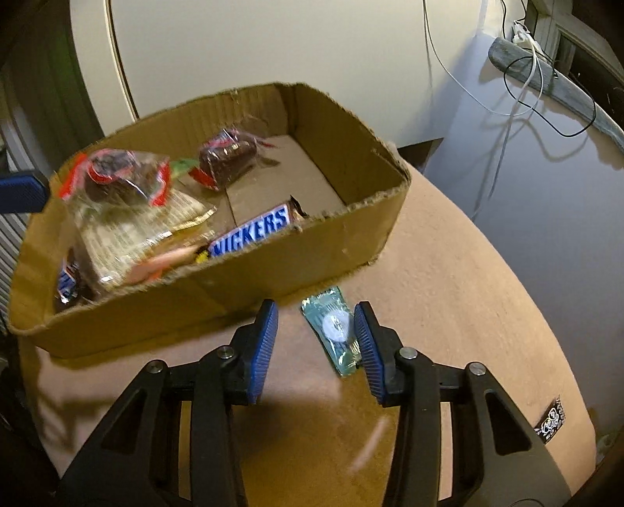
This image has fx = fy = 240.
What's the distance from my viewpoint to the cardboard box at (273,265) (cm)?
about 9.8 centimeters
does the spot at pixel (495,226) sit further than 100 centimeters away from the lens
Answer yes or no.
no
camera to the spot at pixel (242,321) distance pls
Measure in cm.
about 12.3 centimeters
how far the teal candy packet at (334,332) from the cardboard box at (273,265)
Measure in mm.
about 49 millimeters
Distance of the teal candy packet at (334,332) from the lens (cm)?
about 11.8 centimeters
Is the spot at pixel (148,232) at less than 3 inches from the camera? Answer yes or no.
no
